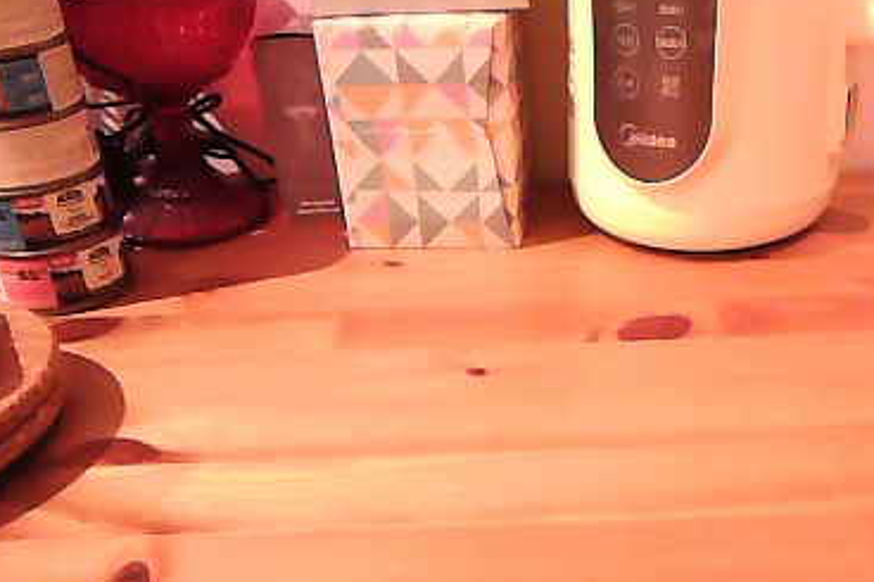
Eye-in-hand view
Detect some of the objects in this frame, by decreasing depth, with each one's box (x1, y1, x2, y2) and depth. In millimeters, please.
1. cardboard box: [252, 17, 342, 219], 587 mm
2. geometric patterned box: [314, 12, 525, 247], 575 mm

